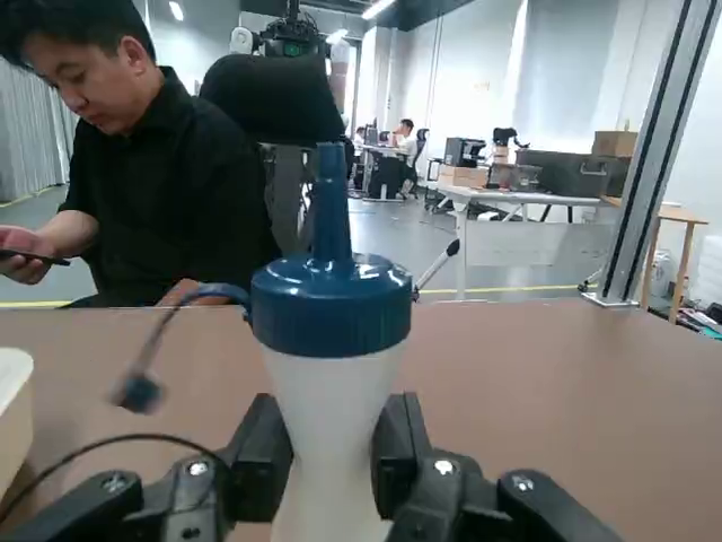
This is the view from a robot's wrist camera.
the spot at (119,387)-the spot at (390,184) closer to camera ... the spot at (119,387)
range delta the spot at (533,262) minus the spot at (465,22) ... -2.90 m
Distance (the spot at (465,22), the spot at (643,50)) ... 2.31 m
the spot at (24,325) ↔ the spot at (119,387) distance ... 0.17 m
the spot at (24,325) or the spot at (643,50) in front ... the spot at (24,325)
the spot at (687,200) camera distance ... 3.17 m
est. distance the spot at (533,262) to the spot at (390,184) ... 3.34 m
